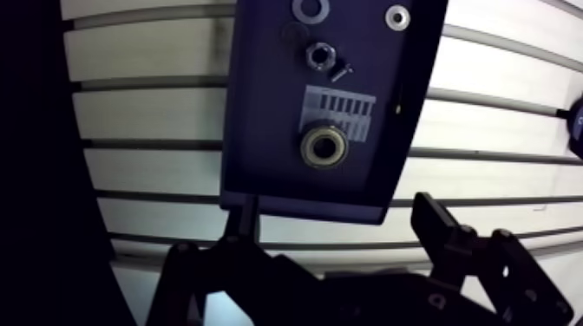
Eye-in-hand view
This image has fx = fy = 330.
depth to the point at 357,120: 0.232 m
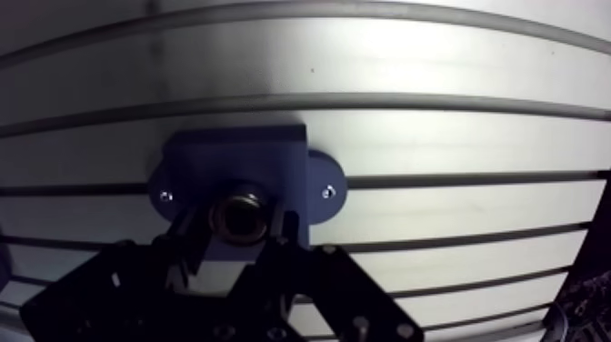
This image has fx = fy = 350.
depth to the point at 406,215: 0.217 m
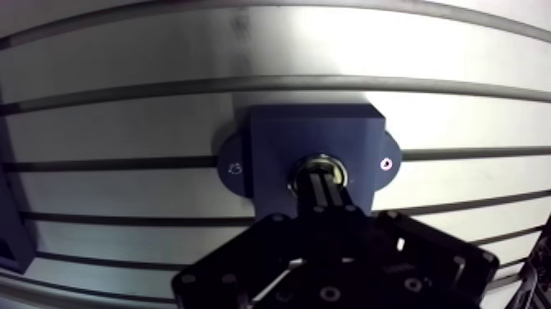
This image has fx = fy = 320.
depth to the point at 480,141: 0.197 m
